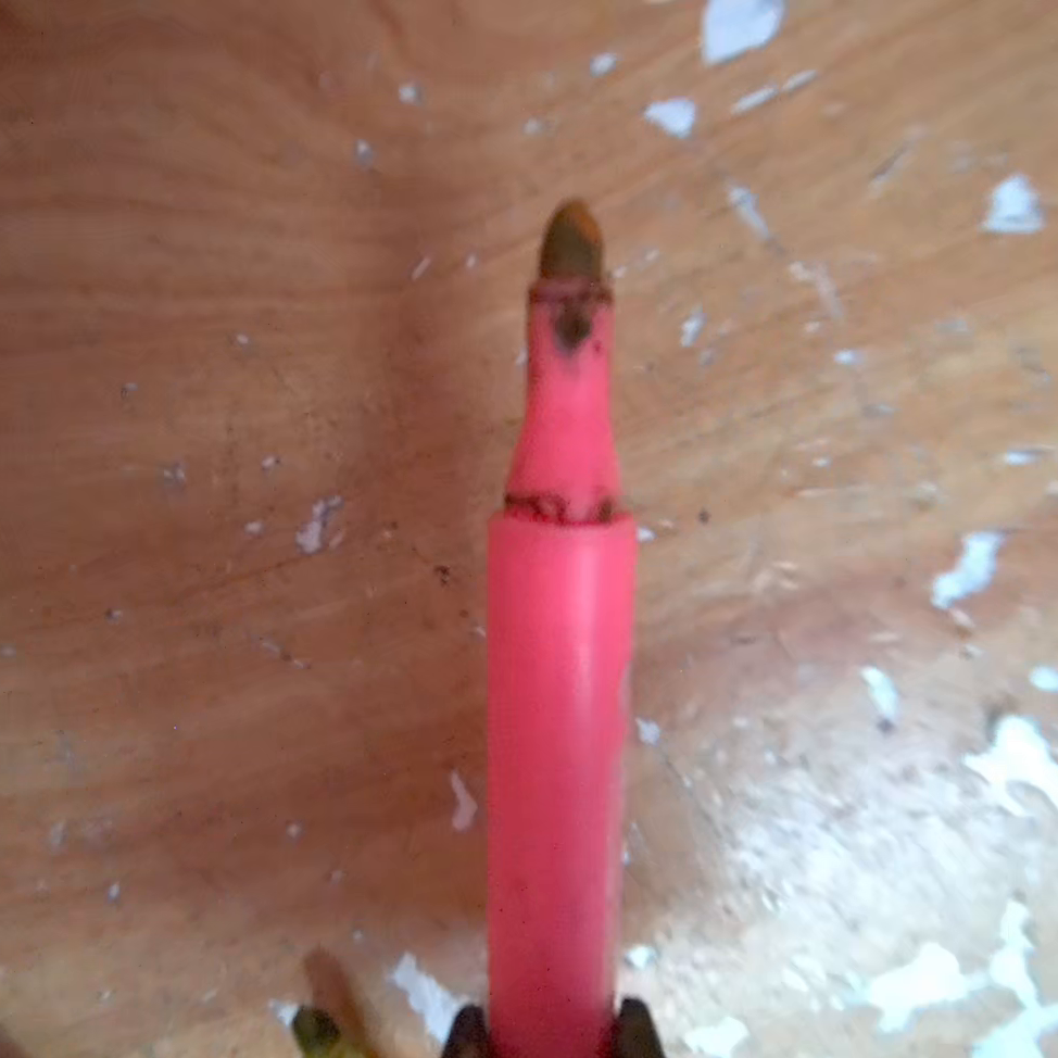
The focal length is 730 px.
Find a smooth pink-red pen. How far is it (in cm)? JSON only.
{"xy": [559, 621], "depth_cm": 6.9}
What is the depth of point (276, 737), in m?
0.112
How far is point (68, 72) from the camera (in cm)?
9.6
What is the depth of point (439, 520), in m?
0.105
